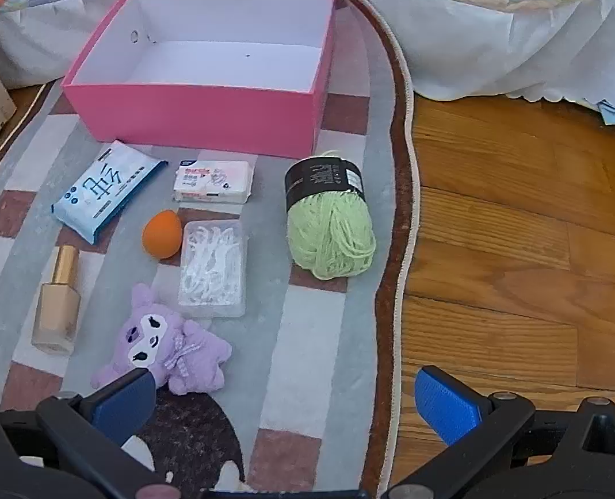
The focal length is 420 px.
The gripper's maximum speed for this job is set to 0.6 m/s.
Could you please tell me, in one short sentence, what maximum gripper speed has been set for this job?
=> The maximum gripper speed is set to 0.6 m/s.
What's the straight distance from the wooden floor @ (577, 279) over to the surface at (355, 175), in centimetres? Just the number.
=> 28.6
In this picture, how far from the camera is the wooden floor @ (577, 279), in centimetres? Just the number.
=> 42.1
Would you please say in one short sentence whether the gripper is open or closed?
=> The gripper is open.
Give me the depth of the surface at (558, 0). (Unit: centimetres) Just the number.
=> 35.2
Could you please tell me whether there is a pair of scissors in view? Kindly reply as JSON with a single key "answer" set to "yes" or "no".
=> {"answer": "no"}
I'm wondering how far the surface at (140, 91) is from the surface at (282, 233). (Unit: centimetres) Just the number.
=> 21.0
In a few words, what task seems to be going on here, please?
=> Possibly packing small items into a box.
